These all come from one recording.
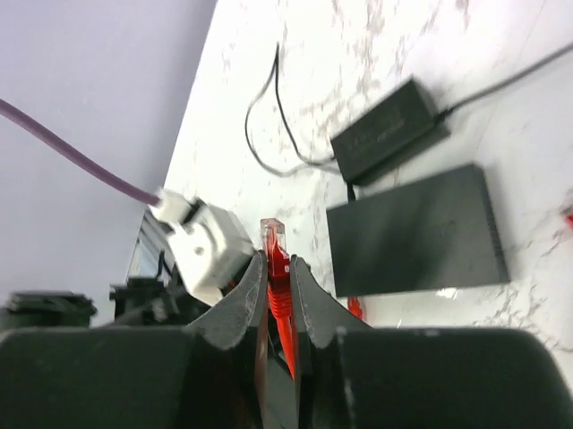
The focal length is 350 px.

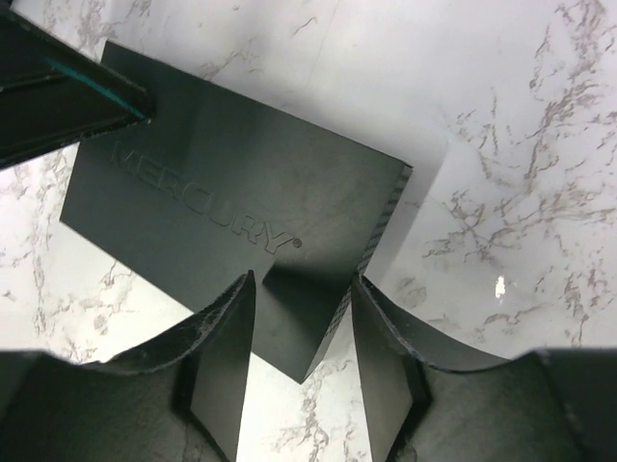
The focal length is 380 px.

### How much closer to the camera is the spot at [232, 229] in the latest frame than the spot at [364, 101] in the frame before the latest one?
238 mm

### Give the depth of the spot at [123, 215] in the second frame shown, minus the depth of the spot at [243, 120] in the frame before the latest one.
-388 mm

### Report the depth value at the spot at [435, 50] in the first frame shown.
about 345 mm

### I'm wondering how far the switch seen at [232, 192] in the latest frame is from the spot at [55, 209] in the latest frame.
about 161 mm

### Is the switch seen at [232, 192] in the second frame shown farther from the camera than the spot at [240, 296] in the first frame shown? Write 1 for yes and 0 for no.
1

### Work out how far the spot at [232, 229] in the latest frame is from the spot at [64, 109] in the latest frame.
about 79 mm

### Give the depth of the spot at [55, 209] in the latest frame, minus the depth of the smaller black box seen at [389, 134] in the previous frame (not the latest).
-82 mm

